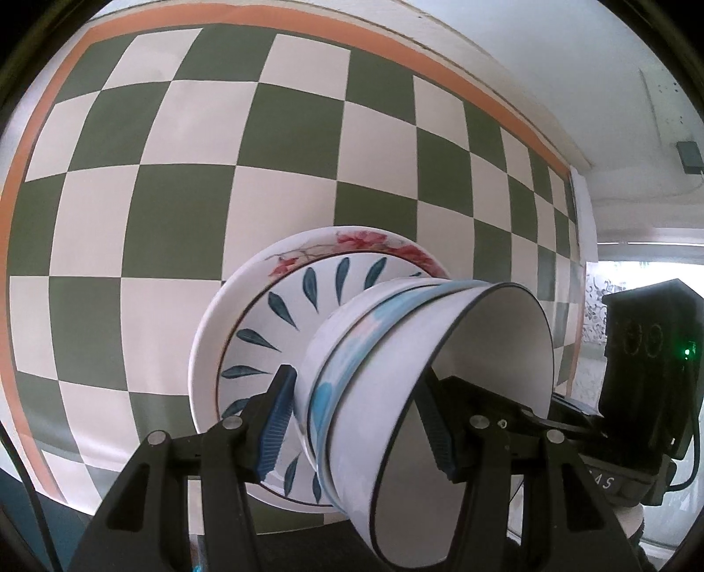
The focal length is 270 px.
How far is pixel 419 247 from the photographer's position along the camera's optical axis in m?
0.17

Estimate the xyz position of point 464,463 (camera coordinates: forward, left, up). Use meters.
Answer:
(0.060, -0.032, -0.047)

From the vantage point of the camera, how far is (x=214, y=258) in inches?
6.21

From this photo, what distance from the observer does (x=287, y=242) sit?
5.23 inches

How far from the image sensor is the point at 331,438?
81mm

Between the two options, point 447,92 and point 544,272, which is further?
point 544,272

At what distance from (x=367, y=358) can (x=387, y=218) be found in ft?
0.50

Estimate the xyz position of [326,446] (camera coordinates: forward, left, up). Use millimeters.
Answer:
(83, 9, -52)

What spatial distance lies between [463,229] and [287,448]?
247 mm

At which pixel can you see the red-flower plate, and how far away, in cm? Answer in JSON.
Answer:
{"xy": [211, 365], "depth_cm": 11.9}

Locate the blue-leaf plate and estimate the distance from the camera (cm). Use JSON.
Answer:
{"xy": [264, 348], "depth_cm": 14.2}

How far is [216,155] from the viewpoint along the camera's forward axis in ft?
0.50

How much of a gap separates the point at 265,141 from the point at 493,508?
224mm

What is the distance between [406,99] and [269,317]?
24.3 centimetres

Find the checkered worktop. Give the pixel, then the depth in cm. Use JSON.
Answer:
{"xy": [176, 176], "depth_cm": 14.2}

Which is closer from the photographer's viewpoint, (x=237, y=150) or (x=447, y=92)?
(x=237, y=150)

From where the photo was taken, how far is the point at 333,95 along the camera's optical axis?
0.18 metres

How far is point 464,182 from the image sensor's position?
24.7 centimetres

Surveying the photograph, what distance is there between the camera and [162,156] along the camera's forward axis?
5.30 inches

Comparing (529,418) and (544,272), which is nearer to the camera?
(529,418)
